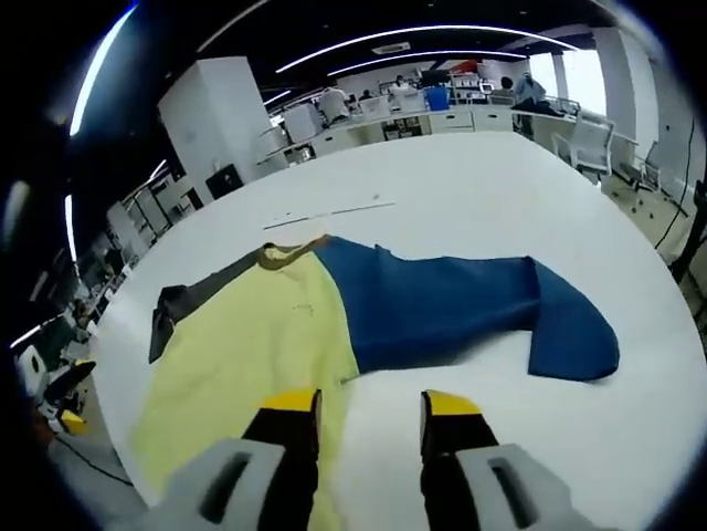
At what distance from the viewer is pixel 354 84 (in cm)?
438.6

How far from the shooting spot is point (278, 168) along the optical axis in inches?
106.27

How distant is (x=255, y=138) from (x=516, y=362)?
327.0 centimetres

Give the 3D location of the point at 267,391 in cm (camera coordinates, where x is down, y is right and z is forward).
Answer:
(9.8, -8.9, 18.2)

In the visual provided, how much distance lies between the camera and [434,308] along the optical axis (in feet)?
0.642

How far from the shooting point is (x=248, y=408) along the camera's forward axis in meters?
0.172

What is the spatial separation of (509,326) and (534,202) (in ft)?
0.802

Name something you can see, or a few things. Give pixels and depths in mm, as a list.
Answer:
- grey sleeve (177, 304): 323 mm
- blue sleeve (464, 304): 191 mm

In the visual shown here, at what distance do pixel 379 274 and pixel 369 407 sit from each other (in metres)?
0.134

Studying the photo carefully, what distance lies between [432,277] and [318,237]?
0.675 ft

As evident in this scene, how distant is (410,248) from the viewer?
27.6 centimetres

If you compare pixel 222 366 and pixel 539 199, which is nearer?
pixel 222 366

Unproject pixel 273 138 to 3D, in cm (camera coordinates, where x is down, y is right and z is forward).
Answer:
(-152.7, -98.2, 197.4)

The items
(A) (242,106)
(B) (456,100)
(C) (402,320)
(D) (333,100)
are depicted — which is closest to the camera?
(C) (402,320)

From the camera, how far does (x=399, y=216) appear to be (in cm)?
33.9

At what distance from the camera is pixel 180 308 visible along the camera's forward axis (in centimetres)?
31.7

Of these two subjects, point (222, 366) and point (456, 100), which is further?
point (456, 100)

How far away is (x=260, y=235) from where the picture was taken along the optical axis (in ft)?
1.469
